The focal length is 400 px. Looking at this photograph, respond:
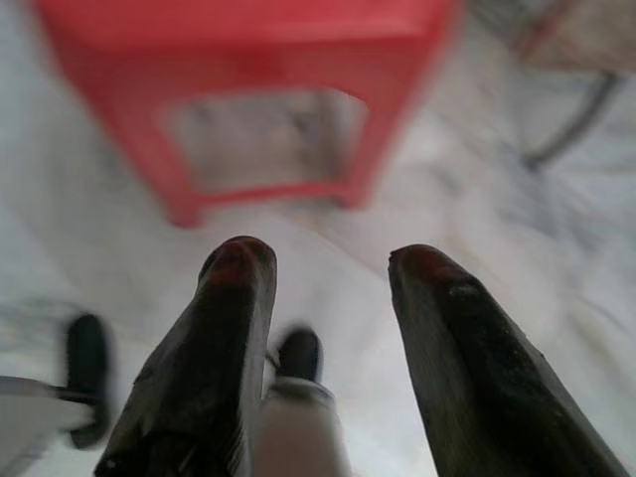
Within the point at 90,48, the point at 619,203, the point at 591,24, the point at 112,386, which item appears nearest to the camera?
the point at 90,48

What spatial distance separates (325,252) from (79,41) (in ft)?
1.498

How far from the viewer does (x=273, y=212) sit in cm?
65.1

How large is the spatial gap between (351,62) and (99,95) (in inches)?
7.40

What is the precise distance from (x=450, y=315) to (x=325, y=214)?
22.96 inches

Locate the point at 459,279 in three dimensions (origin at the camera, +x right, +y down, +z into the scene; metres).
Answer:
(0.028, 0.009, 0.074)

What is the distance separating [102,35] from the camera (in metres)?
0.236

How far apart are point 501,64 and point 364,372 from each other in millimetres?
651

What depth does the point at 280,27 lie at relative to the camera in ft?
0.803

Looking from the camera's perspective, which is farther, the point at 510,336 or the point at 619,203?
the point at 619,203

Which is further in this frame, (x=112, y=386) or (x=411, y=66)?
(x=112, y=386)

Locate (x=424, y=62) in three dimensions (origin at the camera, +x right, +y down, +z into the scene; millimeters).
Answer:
(86, -129, 301)

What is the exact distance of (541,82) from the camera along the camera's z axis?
77.7cm

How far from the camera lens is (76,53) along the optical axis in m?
0.248

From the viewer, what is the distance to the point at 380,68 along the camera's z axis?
0.300m

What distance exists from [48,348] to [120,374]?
0.373 ft

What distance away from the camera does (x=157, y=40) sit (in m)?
0.243

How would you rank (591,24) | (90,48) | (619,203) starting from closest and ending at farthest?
1. (90,48)
2. (591,24)
3. (619,203)

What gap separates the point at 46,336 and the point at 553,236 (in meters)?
0.839

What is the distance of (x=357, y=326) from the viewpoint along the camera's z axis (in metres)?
0.626

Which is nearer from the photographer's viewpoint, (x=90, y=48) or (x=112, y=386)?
(x=90, y=48)

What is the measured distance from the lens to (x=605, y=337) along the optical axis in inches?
25.80

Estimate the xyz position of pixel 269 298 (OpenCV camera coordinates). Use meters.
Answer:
(-0.010, 0.016, 0.096)
